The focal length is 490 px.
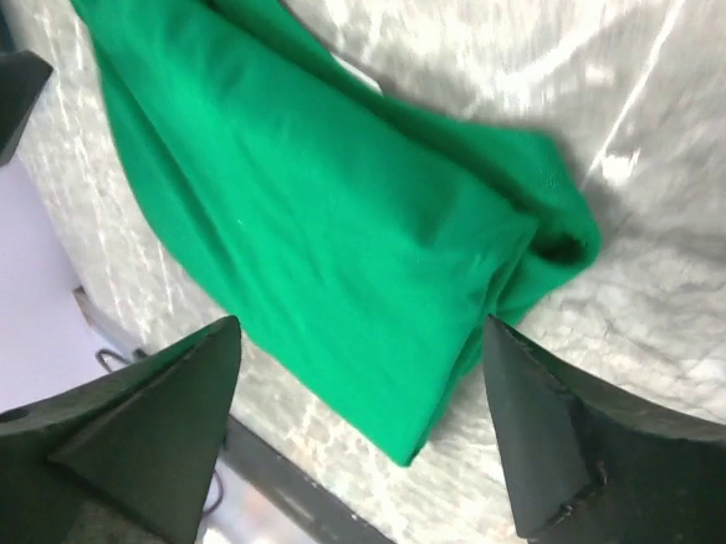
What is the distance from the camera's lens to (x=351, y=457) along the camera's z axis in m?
0.39

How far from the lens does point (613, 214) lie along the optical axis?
16.1 centimetres

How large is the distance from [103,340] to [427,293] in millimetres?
781

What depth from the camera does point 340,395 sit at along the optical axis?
0.924ft

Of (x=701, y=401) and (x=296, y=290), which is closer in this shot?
(x=701, y=401)

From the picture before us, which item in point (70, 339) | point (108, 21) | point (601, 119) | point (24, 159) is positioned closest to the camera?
point (601, 119)

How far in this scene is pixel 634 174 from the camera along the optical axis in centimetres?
15.0

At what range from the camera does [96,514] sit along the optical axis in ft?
0.25

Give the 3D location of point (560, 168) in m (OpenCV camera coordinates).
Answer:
(0.065, -0.034, 0.158)

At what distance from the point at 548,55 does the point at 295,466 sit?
1.485 ft

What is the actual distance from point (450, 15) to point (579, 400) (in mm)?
139

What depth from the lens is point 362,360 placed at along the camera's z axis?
9.60 inches

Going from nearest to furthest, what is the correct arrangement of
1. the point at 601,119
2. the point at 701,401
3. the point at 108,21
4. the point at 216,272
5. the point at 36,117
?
the point at 601,119, the point at 701,401, the point at 108,21, the point at 216,272, the point at 36,117

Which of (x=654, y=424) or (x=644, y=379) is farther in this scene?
(x=644, y=379)

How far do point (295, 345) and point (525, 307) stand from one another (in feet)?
0.46

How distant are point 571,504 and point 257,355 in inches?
14.41

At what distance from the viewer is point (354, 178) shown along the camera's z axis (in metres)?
0.17

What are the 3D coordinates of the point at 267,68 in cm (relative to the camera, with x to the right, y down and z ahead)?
(-3.8, -8.2, 19.7)

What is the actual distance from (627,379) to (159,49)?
0.772 feet

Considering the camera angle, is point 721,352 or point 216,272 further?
point 216,272

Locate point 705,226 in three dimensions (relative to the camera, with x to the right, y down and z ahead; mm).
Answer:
(104, -14, 144)

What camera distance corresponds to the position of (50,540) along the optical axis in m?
0.07

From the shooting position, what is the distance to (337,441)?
39.6cm
